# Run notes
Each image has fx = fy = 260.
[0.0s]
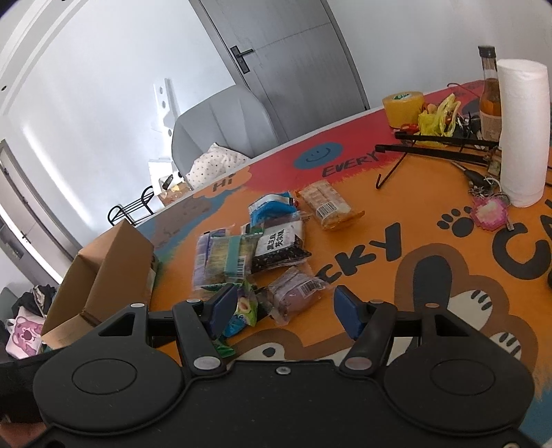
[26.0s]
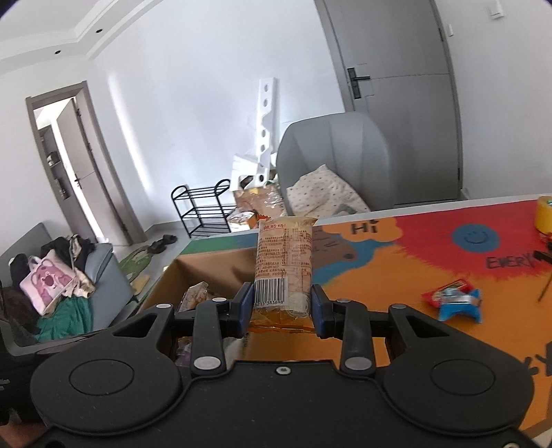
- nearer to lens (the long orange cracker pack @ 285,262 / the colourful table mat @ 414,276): The long orange cracker pack.
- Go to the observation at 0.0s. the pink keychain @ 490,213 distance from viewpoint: 19.3 cm.
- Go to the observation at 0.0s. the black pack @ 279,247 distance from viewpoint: 26.1 cm.
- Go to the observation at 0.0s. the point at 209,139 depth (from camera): 106.2 cm.
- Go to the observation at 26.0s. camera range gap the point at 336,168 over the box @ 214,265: 69.4 cm.
